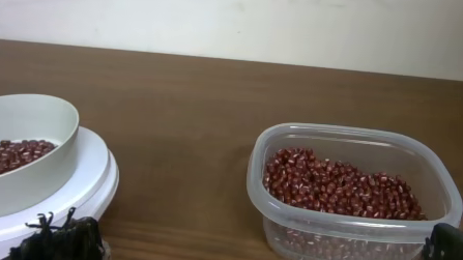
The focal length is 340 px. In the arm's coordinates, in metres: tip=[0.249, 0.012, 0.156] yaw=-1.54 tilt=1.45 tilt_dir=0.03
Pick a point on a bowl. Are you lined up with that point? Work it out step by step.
Bowl: at (326, 238)
Spot straight below the gripper: below the picture
Offset right in the picture ≈ 0.050 m
Offset up in the picture ≈ 0.103 m
Picture right, in the arm's axes = (cos(yaw), sin(yaw)) = (cos(-1.54), sin(-1.54)) = (0.031, -1.000)
Picture up, in the arm's axes = (-sin(yaw), cos(yaw)) = (1.000, 0.031)
Move = offset right * picture right + offset up * picture up = 0.050 * (0.031, -1.000) + 0.103 * (1.000, 0.031) = (0.105, -0.047) m
New position = tip + move = (0.249, 0.012) + (0.105, -0.047) = (0.354, -0.035) m
Length of the move = sqrt(0.105^2 + (-0.047)^2) = 0.115 m
Lined up (within 0.02 m)? 0.115 >= 0.02, so no
